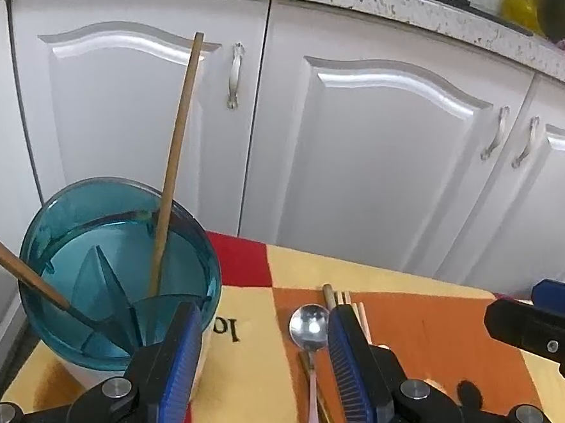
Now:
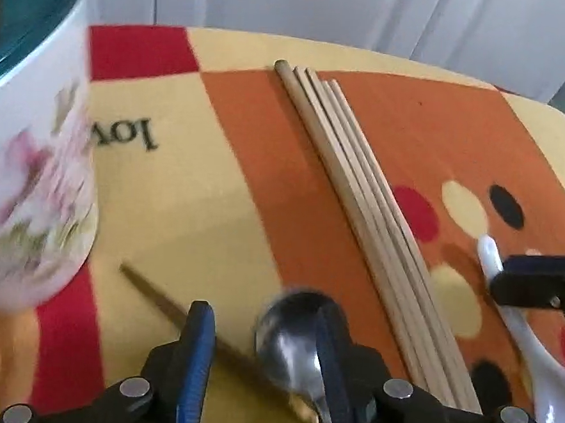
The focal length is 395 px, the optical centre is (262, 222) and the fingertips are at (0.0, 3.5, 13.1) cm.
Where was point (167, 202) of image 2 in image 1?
[241, 380]
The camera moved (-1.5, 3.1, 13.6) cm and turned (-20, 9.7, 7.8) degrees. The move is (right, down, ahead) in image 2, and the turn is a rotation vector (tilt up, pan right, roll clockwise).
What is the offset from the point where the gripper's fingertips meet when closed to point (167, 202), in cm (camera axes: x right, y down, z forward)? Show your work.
In image 1: (241, 380)
Lens distortion: too large to triangulate
Depth by eye ≈ 18.6 cm
Right of the camera = (x − centre x) × depth ÷ focal length = (167 − 262) × 18.6 ÷ 395 = -4.5 cm
Down from the camera = (y − centre y) × depth ÷ focal length = (202 − 222) × 18.6 ÷ 395 = -0.9 cm
Offset = (right, down, depth) − fingertips = (-4.5, -0.9, 18.6) − (0.0, 3.5, 13.1) = (-4.5, -4.4, 5.5) cm
Would closing now pinch that exact spot? no
